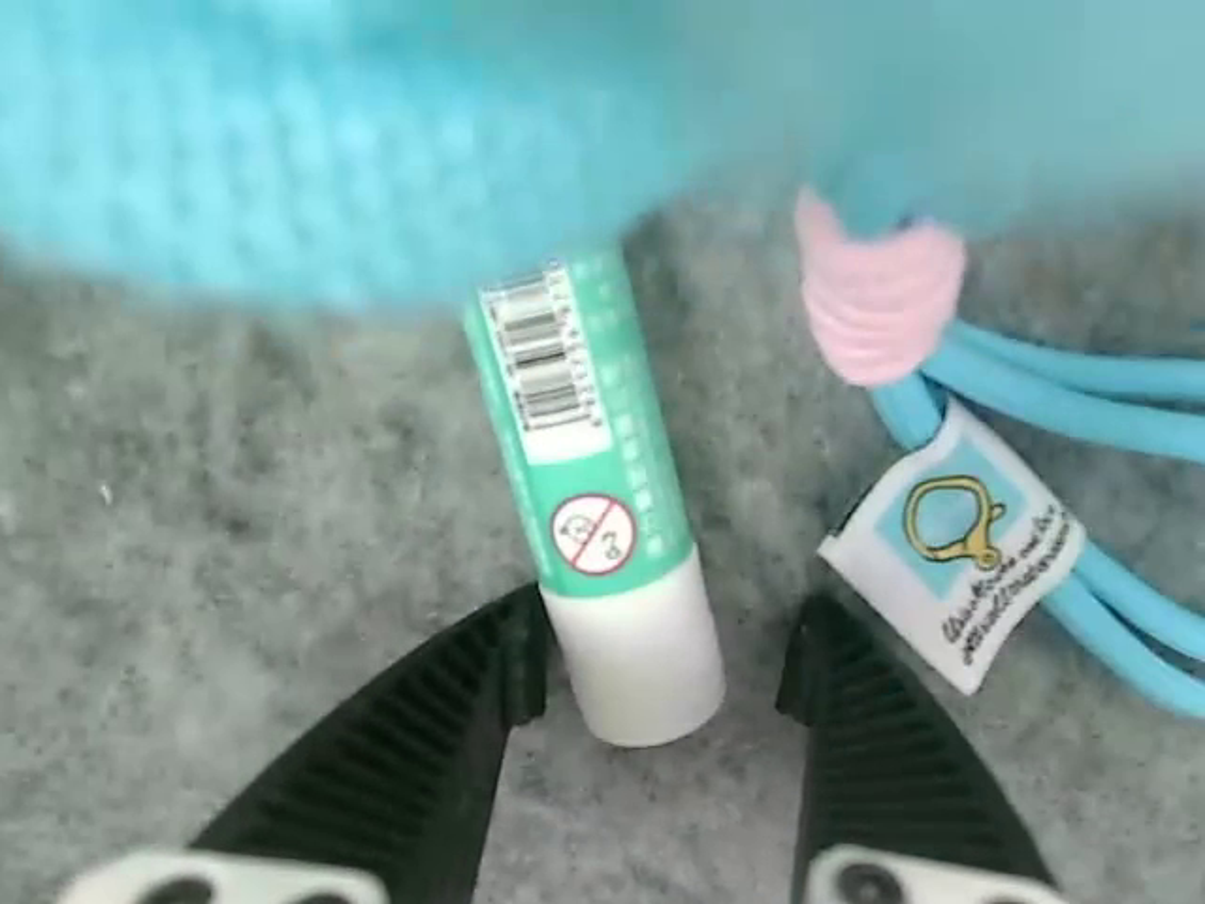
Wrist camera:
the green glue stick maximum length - 6.4 cm
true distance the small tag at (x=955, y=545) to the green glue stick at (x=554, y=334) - 6.2 cm
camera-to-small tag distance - 11.6 cm
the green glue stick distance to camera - 10.0 cm
